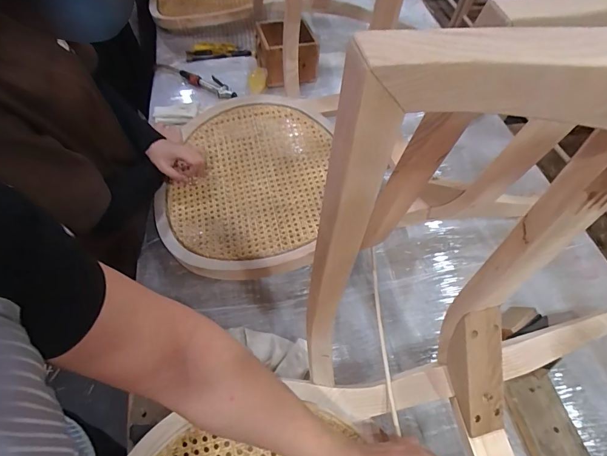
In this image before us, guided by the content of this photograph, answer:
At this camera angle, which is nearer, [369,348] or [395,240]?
[369,348]

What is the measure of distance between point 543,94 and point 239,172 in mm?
650

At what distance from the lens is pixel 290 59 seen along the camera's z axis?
79.0cm

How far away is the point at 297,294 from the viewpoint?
2.288ft

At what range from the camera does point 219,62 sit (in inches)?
42.74

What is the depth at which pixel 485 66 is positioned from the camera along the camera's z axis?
0.582 ft

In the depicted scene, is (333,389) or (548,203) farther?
(333,389)

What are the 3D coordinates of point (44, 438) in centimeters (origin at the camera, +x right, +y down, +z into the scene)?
(-17.5, 14.3, 24.3)

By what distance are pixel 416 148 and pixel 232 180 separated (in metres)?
0.484

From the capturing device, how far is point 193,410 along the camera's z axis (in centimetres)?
36.3

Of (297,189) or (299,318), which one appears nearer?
(299,318)

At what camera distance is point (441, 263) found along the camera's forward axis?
0.758m

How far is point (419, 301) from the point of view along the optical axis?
0.710m

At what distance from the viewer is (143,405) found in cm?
52.9

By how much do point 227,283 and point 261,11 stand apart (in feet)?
3.000

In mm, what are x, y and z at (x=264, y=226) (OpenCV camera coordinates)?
(-77, -2, 700)

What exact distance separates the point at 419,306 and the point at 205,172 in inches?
20.80

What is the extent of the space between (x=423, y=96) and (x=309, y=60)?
880mm

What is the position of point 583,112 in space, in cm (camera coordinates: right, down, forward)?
(15.7, -6.5, 19.9)

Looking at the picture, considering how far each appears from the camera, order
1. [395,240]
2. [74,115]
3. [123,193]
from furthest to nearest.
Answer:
1. [395,240]
2. [123,193]
3. [74,115]

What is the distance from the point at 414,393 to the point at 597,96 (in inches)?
16.75

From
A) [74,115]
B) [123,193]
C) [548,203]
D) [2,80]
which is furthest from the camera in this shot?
[123,193]

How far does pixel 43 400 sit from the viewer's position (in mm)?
245
